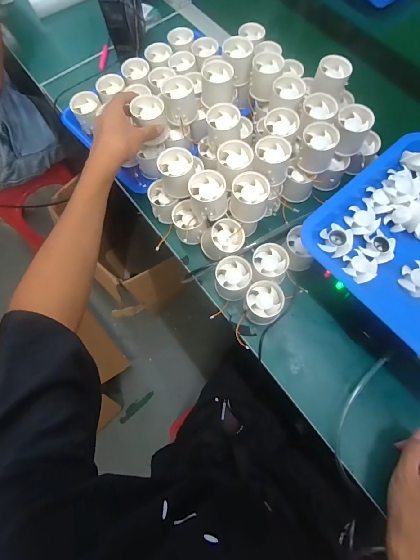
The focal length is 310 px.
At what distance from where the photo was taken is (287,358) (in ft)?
1.449

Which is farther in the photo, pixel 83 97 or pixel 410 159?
pixel 83 97

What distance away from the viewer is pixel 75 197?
0.365m

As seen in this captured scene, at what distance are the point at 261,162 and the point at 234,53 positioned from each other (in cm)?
23.4

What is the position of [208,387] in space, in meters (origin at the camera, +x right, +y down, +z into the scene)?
(-0.002, 0.210, 0.613)

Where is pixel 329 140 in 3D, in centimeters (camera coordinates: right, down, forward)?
(17.6, -20.6, 43.6)

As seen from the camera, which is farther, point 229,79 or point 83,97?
point 83,97

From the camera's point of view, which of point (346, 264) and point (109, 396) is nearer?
point (346, 264)

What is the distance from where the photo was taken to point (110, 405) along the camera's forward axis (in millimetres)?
1097

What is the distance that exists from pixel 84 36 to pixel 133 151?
1.679 feet

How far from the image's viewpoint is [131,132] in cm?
40.6

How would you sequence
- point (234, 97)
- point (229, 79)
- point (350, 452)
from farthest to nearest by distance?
point (234, 97)
point (229, 79)
point (350, 452)

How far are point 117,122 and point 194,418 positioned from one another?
0.515 metres

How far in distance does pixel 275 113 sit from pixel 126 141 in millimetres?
226

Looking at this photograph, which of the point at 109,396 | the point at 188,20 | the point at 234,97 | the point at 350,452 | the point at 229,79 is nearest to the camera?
the point at 350,452

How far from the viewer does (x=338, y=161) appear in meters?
0.485

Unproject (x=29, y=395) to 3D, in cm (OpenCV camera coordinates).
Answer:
(-12.7, 8.1, 22.5)

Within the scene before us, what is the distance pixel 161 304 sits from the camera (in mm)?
1170

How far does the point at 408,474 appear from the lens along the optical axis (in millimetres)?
349

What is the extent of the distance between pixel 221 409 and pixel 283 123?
506 mm

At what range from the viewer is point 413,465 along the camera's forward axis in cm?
35.3

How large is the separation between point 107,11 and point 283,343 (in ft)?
2.144

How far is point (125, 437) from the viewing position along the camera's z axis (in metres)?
1.093
